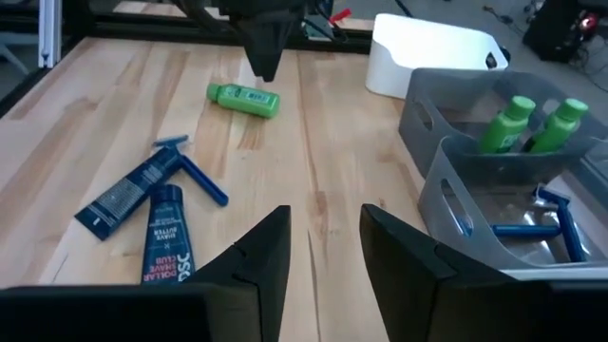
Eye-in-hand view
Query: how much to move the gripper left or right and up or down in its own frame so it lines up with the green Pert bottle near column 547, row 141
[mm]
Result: In the gripper frame, pointing the fingers straight at the green Pert bottle near column 547, row 141 calls for a shift of 267 mm right and 37 mm down.
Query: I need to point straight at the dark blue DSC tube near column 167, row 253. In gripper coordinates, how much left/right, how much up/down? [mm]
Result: Move the gripper 125 mm left and 102 mm down.
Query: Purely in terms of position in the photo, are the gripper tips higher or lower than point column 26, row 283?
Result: In the photo, the gripper tips appear higher than point column 26, row 283.
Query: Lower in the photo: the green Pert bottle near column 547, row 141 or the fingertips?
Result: In the photo, the fingertips appear lower than the green Pert bottle near column 547, row 141.
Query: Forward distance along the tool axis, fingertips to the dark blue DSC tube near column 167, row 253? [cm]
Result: Around 12.3 cm to go.
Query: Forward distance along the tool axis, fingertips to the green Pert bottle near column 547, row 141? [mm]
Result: Roughly 241 mm.
